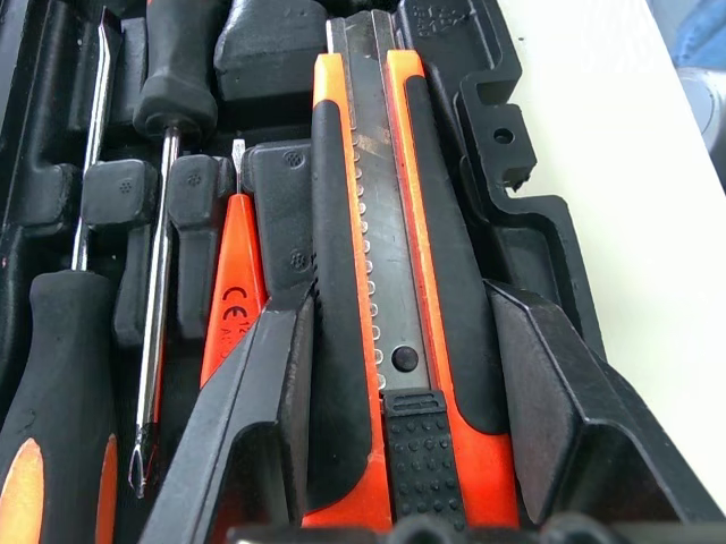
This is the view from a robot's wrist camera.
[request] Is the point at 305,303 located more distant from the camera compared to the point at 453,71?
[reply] No
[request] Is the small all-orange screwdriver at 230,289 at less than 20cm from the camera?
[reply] Yes
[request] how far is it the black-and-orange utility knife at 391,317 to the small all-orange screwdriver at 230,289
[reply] It's about 3.8cm.
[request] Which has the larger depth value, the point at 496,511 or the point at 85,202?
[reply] Probably the point at 85,202.
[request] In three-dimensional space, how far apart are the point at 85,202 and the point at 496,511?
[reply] Roughly 11.8cm in a straight line.
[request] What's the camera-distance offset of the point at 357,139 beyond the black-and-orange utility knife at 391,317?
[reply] by 2.2cm
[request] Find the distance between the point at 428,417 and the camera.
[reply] It's roughly 8.6cm from the lens.
